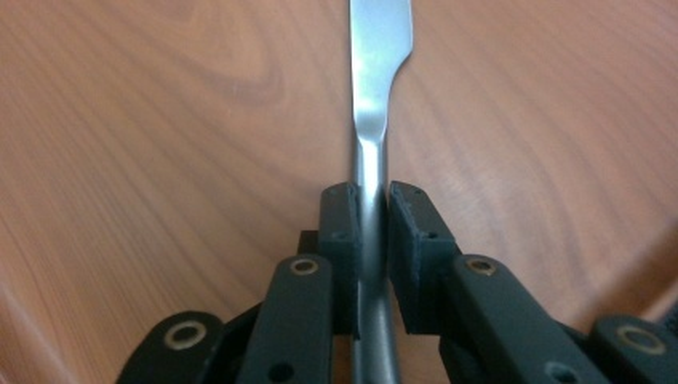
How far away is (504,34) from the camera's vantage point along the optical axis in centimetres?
12.1

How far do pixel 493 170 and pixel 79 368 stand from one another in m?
0.156

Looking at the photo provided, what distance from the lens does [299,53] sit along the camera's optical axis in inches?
4.93

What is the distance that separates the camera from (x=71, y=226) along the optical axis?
4.88 inches

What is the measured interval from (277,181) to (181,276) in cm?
4.6

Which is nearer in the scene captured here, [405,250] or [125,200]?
[405,250]

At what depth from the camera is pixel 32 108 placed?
0.130 metres

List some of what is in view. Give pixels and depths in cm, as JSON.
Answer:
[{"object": "metal knife", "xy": [376, 79], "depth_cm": 10.3}]

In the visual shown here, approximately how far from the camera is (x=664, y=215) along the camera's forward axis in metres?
0.111

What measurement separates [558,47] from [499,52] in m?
0.020

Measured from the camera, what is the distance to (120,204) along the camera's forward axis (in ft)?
0.405

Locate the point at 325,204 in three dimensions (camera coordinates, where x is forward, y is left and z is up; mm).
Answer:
(87, 3, -3)

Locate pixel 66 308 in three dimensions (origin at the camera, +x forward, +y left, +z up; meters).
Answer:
(0.121, 0.095, -0.041)

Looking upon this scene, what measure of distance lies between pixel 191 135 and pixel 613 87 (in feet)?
0.481

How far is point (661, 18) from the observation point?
0.118 m

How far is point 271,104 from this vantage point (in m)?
0.124

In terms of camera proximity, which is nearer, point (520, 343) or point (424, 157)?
point (520, 343)

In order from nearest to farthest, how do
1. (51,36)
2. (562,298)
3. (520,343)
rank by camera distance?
(520,343), (562,298), (51,36)
